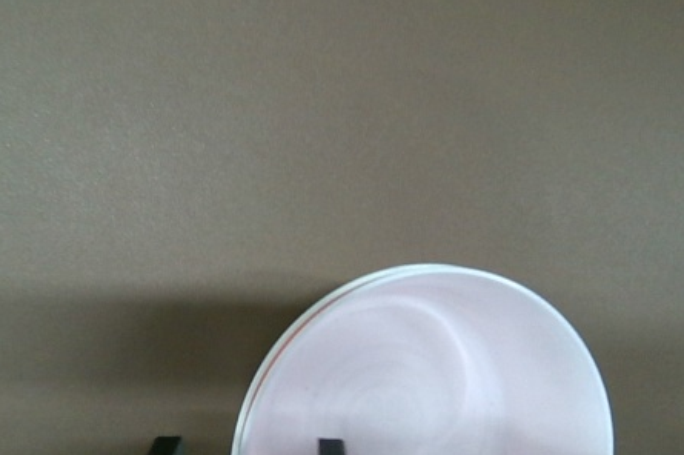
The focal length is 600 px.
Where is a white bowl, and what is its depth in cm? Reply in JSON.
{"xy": [460, 389], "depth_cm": 20.6}
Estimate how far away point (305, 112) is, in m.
0.21
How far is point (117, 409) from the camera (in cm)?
20.4
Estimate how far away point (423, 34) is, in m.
0.22
